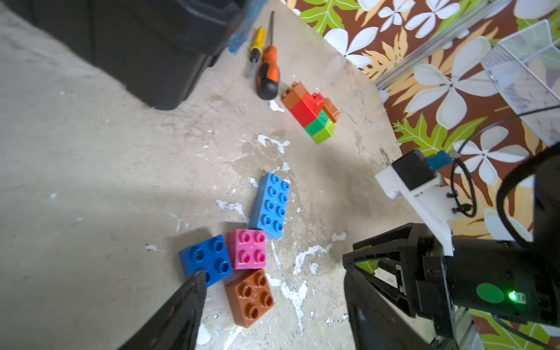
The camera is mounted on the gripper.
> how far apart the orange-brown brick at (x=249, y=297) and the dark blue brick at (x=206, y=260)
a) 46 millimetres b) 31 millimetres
a
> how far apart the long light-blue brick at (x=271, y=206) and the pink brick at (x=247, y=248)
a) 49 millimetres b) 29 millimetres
a
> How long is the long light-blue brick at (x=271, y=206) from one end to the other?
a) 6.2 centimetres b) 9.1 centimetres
a
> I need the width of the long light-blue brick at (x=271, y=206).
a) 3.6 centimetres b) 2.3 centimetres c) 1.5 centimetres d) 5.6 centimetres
a
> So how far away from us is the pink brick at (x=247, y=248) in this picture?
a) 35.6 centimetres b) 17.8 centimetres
b
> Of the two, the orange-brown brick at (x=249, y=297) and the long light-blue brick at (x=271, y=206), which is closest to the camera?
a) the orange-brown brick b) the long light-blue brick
a
